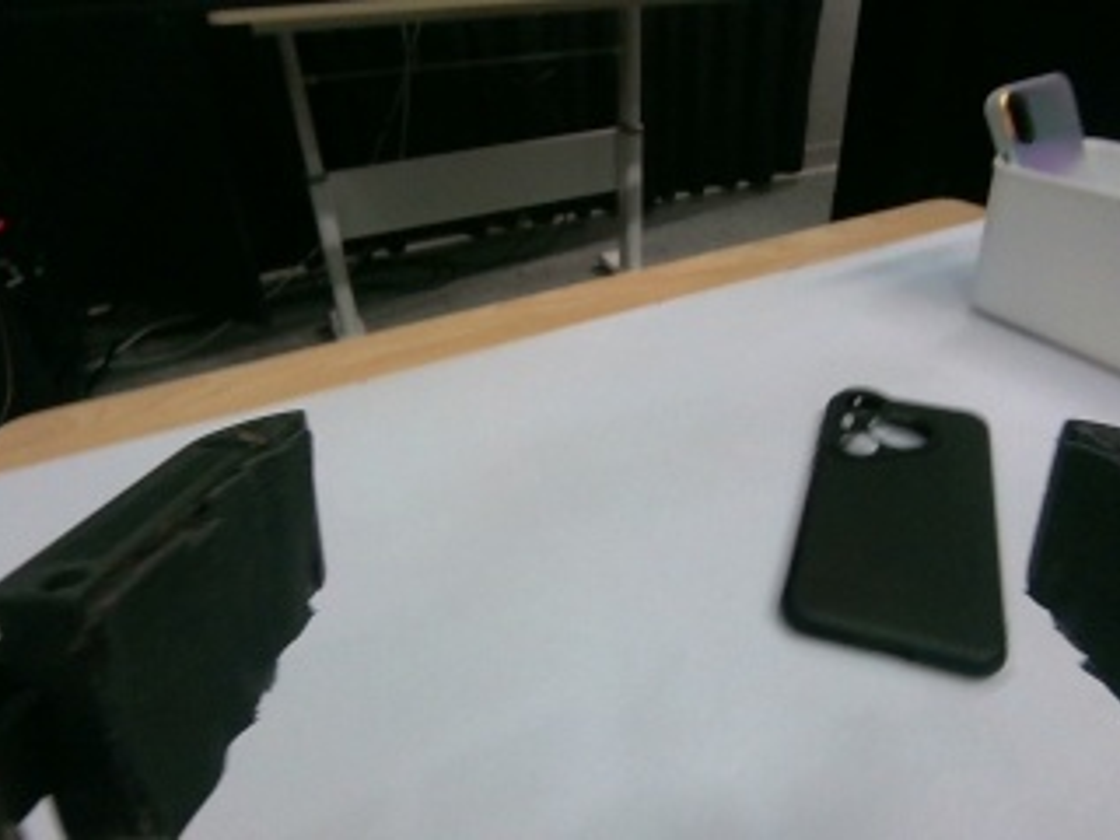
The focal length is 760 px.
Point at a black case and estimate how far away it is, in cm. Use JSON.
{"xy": [894, 533], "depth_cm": 30.6}
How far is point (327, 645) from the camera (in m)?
0.277
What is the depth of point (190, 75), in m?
1.408
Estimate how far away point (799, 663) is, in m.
0.267
